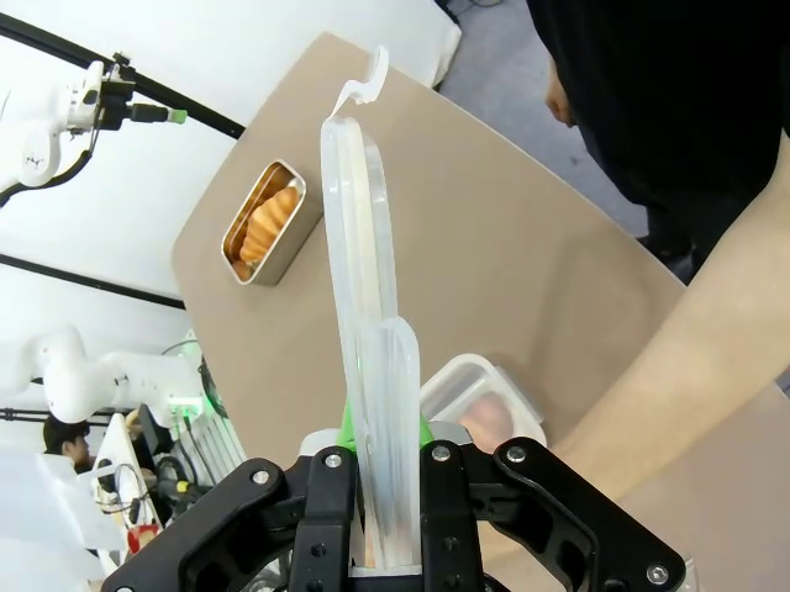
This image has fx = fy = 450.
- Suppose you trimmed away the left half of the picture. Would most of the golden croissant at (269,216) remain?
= no
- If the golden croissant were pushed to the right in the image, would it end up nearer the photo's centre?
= yes
